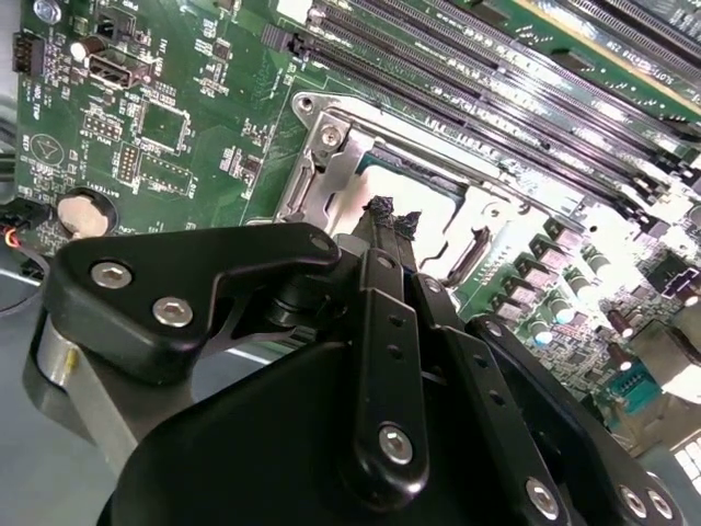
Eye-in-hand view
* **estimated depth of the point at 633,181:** 6.4 inches
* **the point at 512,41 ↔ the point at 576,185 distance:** 2.4 inches
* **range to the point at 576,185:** 6.5 inches
